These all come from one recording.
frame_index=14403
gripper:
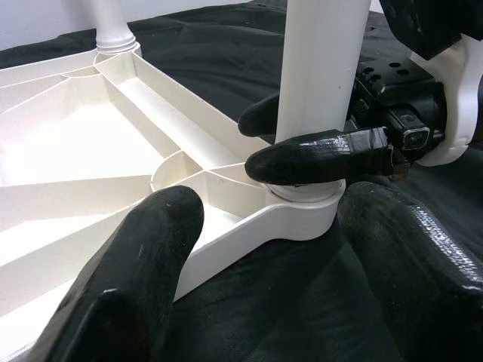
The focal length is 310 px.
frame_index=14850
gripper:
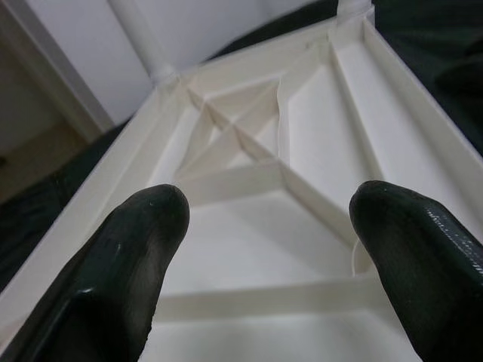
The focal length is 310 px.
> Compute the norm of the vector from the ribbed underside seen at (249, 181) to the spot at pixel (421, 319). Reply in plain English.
The actual distance between the ribbed underside seen at (249, 181) and the spot at pixel (421, 319) is close to 16 centimetres.
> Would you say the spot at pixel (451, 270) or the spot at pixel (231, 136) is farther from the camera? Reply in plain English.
Comparing how far the spot at pixel (451, 270) and the spot at pixel (231, 136) are from the camera, the farther is the spot at pixel (231, 136).
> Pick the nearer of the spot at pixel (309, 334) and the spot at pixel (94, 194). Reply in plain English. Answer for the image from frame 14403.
Depth-wise, of the spot at pixel (309, 334) and the spot at pixel (94, 194), the nearer is the spot at pixel (309, 334).
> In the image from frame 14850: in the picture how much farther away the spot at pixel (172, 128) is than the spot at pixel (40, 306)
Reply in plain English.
The extra depth of the spot at pixel (172, 128) over the spot at pixel (40, 306) is 31 centimetres.
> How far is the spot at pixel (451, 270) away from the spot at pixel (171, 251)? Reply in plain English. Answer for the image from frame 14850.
The distance from the spot at pixel (451, 270) to the spot at pixel (171, 251) is 7 centimetres.
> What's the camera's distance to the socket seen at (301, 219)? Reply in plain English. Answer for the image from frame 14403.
From the look of it, the socket seen at (301, 219) is 18 centimetres from the camera.
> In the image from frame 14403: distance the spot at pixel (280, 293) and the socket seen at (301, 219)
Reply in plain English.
The distance separating the spot at pixel (280, 293) and the socket seen at (301, 219) is roughly 4 centimetres.
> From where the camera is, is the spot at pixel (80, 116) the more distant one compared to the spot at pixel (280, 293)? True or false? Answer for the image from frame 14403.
true
